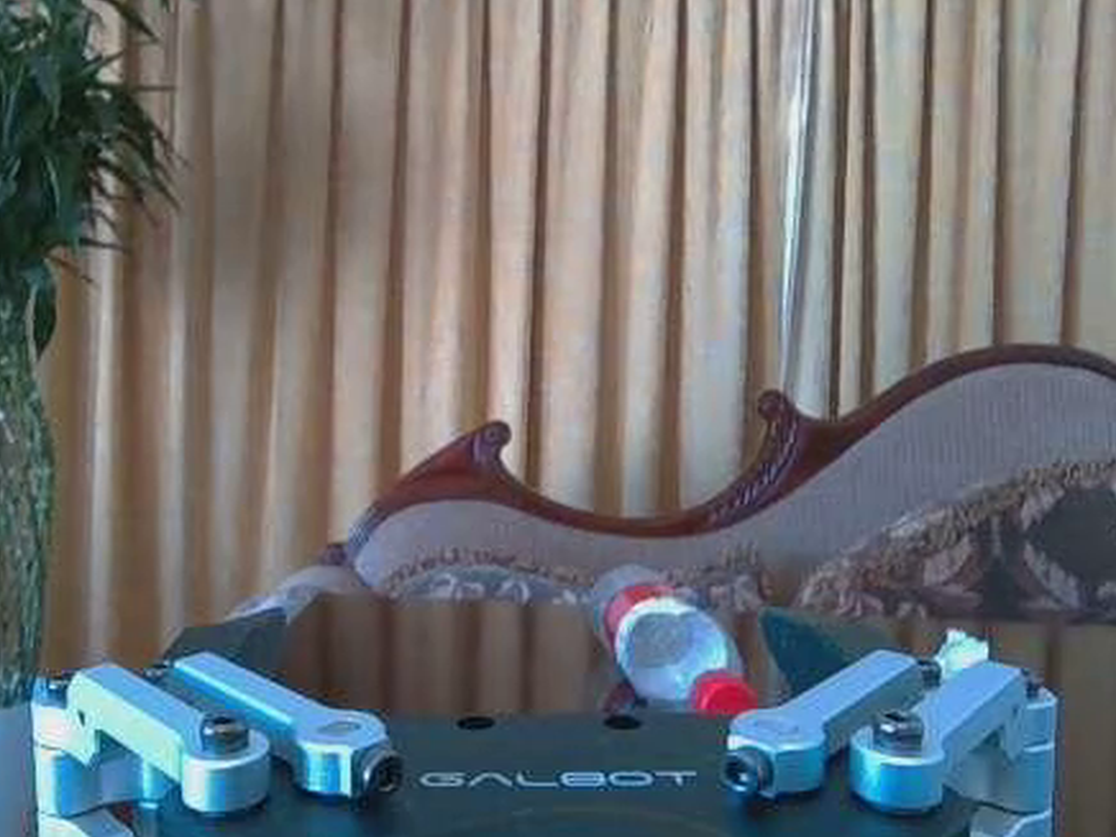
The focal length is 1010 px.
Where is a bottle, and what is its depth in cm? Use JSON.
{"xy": [679, 656], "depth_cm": 63.5}
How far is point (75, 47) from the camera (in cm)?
201.1
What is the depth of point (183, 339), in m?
2.595
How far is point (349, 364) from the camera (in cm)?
260.2
